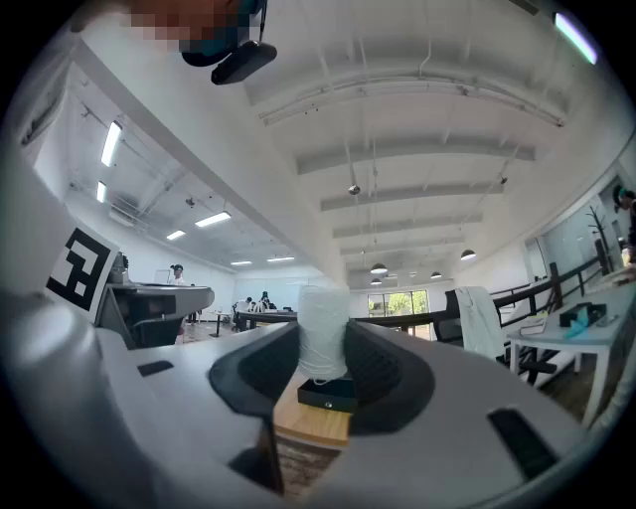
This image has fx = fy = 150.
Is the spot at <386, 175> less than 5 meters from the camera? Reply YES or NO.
YES

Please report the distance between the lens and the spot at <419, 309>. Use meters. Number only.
5.267

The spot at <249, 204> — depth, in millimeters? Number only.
1532

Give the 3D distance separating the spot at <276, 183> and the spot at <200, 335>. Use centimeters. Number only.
459.8

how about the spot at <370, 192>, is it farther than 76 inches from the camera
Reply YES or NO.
YES

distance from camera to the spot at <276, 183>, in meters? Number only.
2.079

